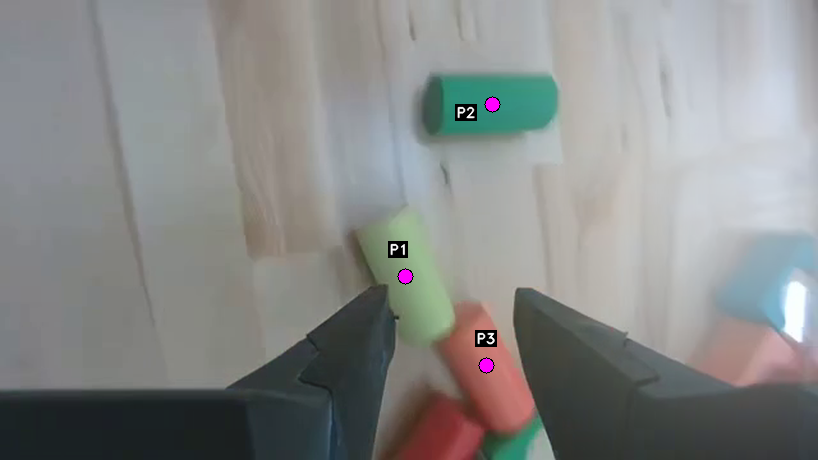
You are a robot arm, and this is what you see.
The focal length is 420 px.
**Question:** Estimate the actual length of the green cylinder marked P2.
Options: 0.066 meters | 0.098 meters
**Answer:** 0.066 meters

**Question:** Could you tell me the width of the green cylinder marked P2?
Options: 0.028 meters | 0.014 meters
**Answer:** 0.028 meters

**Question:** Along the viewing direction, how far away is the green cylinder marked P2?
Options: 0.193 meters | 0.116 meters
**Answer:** 0.193 meters

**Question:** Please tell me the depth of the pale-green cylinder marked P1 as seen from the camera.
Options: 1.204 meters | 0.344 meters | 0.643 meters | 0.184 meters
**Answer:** 0.184 meters

